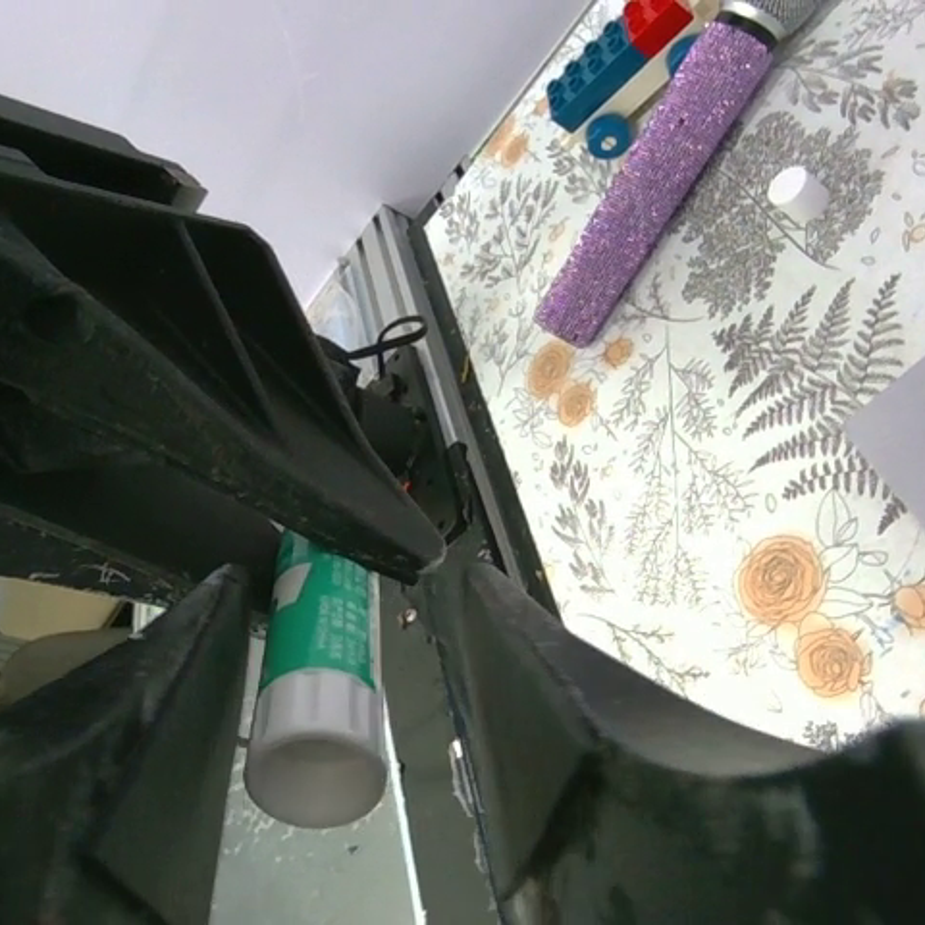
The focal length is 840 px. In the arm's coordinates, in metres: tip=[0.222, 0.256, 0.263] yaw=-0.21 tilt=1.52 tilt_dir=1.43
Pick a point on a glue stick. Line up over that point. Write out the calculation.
Glue stick: pixel (313, 771)
Spot straight below the gripper: (354, 574)
Offset right in the picture: about 0.011 m (measured in the arm's xy plane; from this camera angle, the point appears left of the landing spot)
Offset up in the picture: about -0.039 m
Picture right, in the arm's axes = (cos(yaw), sin(yaw)) = (cos(-0.21), sin(-0.21)) = (0.978, -0.208)
Picture up, in the arm's axes = (-sin(yaw), cos(yaw)) = (0.208, 0.978)
Move = offset right * picture right + offset up * picture up = 0.011 * (0.978, -0.208) + (-0.039) * (0.208, 0.978) = (0.003, -0.040) m
New position = tip + move = (0.222, 0.256) + (0.003, -0.040) = (0.225, 0.216) m
Length of the move = sqrt(0.003^2 + (-0.040)^2) = 0.040 m
Lined up to begin with (within 0.02 m)? 0.040 >= 0.02, so no
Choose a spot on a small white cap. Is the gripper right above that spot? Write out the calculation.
Small white cap: pixel (796, 187)
Spot straight below the gripper: (354, 574)
Offset right in the picture: about 0.026 m
Offset up in the picture: about 0.263 m
Picture right, in the arm's axes = (cos(yaw), sin(yaw)) = (cos(-0.21), sin(-0.21)) = (0.978, -0.208)
Picture up, in the arm's axes = (-sin(yaw), cos(yaw)) = (0.208, 0.978)
Move = offset right * picture right + offset up * picture up = 0.026 * (0.978, -0.208) + 0.263 * (0.208, 0.978) = (0.080, 0.252) m
New position = tip + move = (0.222, 0.256) + (0.080, 0.252) = (0.302, 0.508) m
Length of the move = sqrt(0.080^2 + 0.252^2) = 0.264 m
Lined up (within 0.02 m)? 0.264 >= 0.02, so no
